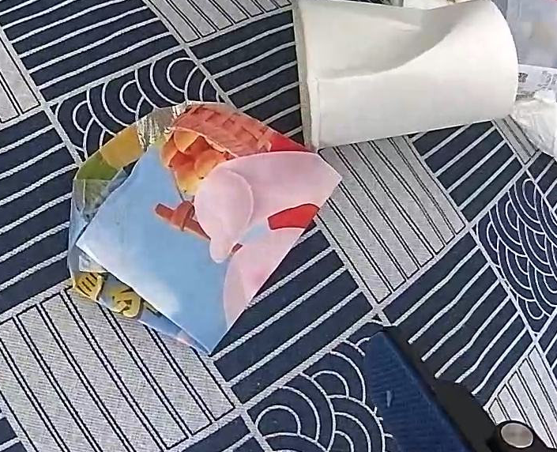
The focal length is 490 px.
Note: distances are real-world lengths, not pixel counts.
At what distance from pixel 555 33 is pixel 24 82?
24.8 cm

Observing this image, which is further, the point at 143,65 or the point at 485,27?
the point at 143,65

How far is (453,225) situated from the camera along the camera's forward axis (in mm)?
239

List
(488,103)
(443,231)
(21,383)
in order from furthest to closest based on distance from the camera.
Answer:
(443,231) → (488,103) → (21,383)

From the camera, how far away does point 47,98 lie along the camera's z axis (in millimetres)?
189

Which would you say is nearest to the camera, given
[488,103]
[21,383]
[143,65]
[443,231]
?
[21,383]

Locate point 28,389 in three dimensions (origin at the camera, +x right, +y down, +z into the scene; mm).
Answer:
(-86, 61, 151)

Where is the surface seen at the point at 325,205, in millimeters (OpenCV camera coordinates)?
(21, -9, 216)

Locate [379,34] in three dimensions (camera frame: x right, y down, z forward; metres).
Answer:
(0.039, -0.068, 0.165)

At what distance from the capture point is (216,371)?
0.177m

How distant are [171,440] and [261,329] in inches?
2.15

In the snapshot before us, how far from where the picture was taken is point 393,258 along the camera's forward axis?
0.719 feet

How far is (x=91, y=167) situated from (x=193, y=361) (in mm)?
81

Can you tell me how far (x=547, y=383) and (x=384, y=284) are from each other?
0.122m

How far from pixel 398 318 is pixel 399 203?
5.5 cm

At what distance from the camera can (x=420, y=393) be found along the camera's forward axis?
0.310 ft

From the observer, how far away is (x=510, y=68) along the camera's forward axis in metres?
0.175

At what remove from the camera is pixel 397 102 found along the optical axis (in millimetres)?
173

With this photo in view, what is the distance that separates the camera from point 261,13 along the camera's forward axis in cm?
24.2

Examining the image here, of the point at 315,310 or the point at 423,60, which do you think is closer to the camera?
the point at 423,60

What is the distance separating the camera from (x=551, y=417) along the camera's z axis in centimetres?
22.5

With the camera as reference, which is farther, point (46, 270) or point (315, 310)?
point (315, 310)
